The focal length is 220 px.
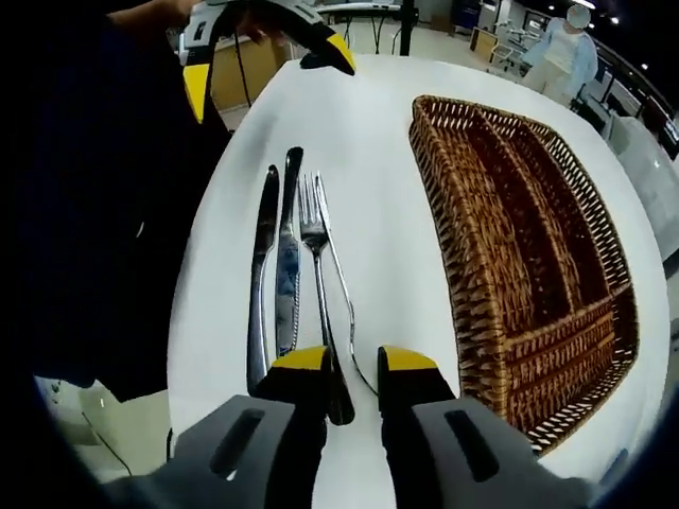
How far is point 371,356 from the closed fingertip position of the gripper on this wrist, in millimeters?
30

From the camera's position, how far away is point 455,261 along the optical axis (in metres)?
0.154

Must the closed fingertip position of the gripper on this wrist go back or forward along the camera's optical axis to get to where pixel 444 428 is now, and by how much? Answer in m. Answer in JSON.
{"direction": "back", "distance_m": 0.082}

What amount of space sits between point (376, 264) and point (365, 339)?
59 millimetres

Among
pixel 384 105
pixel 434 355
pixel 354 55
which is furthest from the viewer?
pixel 354 55

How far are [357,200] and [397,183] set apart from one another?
4.6cm

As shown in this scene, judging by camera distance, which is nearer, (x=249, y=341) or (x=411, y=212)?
(x=249, y=341)

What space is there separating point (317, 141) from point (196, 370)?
27.3 centimetres

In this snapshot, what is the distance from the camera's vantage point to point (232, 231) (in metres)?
0.192

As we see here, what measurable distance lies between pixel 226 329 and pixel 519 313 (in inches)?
9.61

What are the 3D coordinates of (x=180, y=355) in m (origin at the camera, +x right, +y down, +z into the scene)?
(-0.154, 0.098, 0.140)

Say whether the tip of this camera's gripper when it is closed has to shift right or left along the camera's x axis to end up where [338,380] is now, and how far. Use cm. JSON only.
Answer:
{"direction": "left", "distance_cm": 2.0}

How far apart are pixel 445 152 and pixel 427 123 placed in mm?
44

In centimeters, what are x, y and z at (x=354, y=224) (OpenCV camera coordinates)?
(0.2, -2.0, 19.3)

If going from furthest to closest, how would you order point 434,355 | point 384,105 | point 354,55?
point 354,55, point 384,105, point 434,355

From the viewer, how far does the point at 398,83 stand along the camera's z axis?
326 mm

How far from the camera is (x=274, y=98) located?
312mm

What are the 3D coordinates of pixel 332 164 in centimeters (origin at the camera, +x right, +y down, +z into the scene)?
(-2.0, -8.7, 22.5)

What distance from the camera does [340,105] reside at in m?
0.284

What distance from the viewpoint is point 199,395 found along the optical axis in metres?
0.126

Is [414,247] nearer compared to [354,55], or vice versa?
[414,247]

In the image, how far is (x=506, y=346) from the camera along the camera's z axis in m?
0.097

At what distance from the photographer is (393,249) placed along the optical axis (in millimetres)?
182

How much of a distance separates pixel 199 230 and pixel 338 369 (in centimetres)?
19.0

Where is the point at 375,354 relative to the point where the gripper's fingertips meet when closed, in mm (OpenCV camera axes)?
(5, 22, 19)

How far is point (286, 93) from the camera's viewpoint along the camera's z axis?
316 mm

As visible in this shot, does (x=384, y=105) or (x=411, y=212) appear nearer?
(x=411, y=212)
